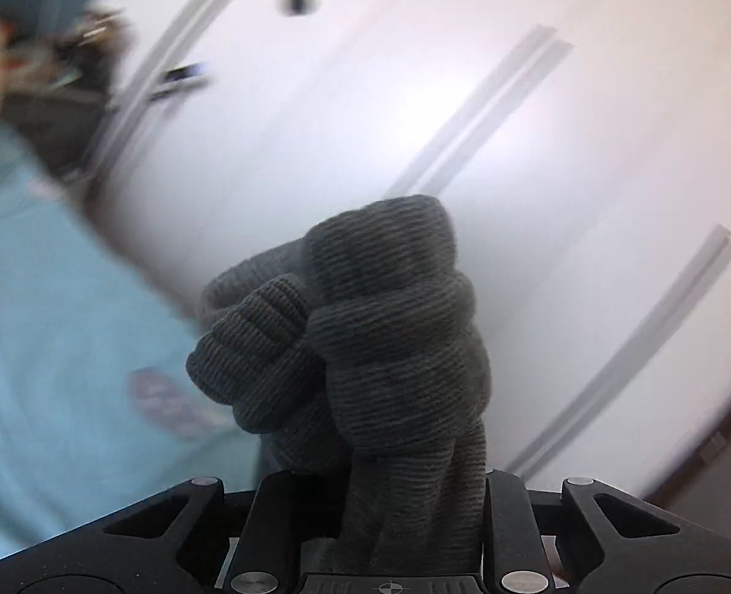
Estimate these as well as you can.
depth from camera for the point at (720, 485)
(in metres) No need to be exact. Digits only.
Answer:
2.0
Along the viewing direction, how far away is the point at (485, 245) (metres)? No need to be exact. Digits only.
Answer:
1.3
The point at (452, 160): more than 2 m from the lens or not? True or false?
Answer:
False
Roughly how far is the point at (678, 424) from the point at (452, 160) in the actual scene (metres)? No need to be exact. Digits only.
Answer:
1.2
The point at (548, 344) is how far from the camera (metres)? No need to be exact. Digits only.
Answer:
1.3
